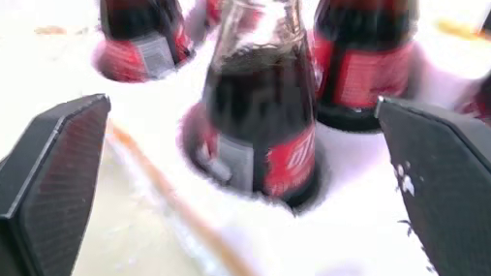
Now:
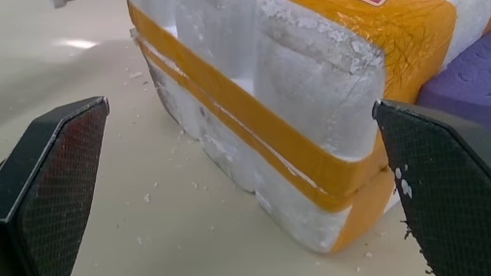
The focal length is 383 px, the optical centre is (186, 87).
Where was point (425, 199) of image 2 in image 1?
on the gripper
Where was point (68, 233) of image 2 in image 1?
on the gripper
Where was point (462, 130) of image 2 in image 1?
on the gripper
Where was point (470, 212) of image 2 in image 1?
on the gripper
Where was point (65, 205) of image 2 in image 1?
on the gripper
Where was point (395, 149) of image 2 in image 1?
on the gripper
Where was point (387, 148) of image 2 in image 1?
on the gripper
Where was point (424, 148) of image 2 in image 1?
on the gripper
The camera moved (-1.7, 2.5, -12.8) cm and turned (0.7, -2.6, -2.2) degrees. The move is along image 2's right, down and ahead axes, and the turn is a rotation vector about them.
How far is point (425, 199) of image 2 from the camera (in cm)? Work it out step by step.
Match in image 1: it moves with the camera, so can't triangulate
Depth by eye ≈ 7.9 cm
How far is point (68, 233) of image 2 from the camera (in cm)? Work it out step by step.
Match in image 1: it moves with the camera, so can't triangulate
Depth by eye ≈ 7.4 cm
